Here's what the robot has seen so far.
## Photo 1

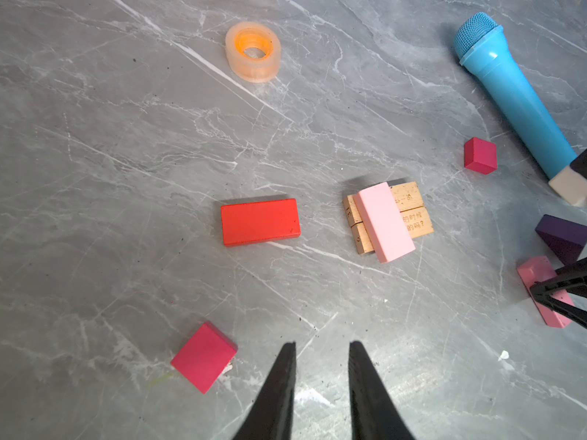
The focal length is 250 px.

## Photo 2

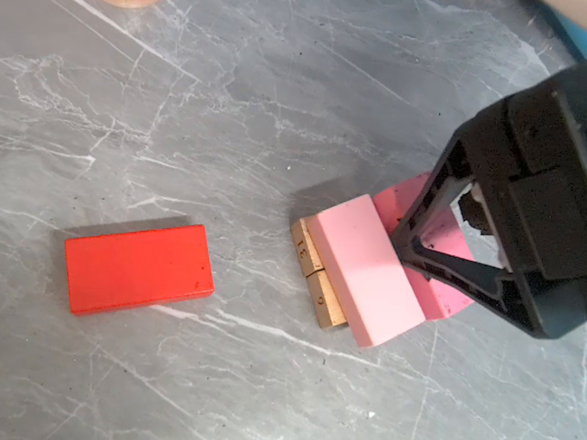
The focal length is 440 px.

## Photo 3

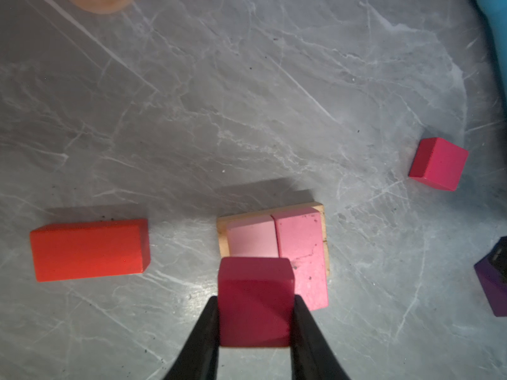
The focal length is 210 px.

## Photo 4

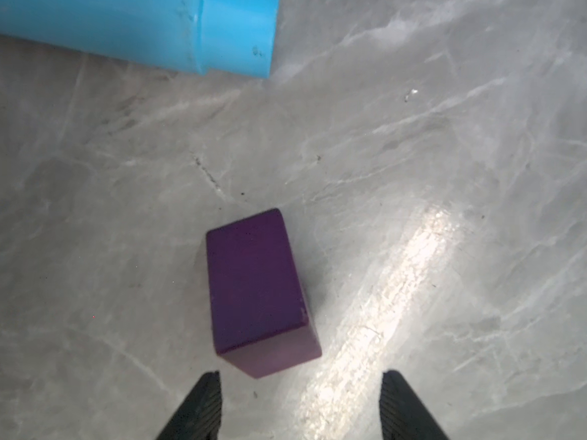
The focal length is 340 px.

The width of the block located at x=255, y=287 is 2.9 centimetres.
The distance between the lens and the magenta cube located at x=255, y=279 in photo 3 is 8.1 centimetres.
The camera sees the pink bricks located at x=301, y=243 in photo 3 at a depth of 13.3 centimetres.
